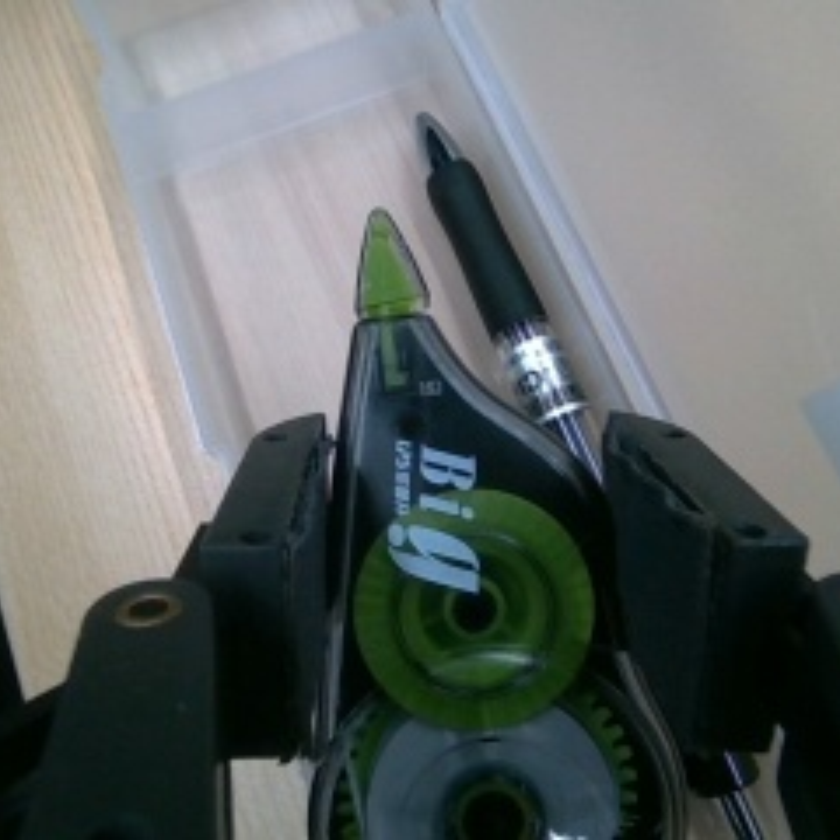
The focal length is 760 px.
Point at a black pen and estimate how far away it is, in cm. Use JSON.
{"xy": [512, 313], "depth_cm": 14.5}
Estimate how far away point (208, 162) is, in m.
0.17
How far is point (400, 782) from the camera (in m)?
0.08
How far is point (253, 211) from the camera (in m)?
0.17
